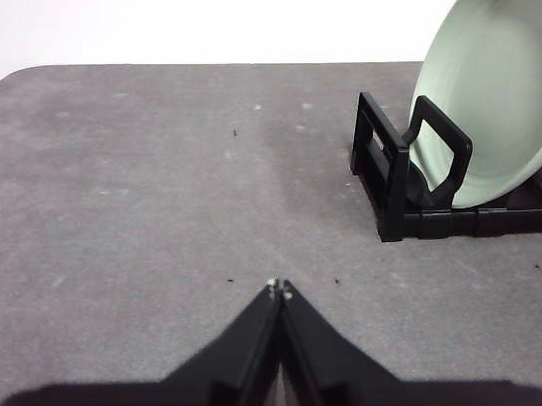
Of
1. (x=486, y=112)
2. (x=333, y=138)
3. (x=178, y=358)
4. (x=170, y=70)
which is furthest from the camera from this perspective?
(x=170, y=70)

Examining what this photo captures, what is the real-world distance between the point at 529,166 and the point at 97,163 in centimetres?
36.3

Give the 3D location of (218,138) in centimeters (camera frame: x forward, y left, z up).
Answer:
(48.2, 5.7, 6.9)

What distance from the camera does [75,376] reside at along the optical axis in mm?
240

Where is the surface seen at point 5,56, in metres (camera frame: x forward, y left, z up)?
(0.687, 0.399, 0.220)

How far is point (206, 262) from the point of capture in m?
0.316

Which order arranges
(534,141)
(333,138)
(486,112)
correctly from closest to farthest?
(534,141), (486,112), (333,138)

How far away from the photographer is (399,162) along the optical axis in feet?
1.010

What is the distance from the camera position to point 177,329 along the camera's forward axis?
0.265 meters

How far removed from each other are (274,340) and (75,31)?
27.62 inches

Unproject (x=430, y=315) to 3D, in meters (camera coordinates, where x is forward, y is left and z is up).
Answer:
(0.275, -0.098, -0.069)

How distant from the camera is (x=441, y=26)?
0.404 m

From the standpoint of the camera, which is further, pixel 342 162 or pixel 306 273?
pixel 342 162

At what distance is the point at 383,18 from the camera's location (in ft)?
2.320

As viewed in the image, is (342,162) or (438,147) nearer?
(438,147)

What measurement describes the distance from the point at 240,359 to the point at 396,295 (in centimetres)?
22.3

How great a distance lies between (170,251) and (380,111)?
0.196 metres

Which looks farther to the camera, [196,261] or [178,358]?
[196,261]

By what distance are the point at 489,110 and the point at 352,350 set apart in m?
0.328

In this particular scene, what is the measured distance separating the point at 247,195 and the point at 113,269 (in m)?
0.129

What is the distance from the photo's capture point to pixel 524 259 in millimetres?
319

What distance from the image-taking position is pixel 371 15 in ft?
2.307

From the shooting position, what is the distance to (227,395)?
0.065 meters
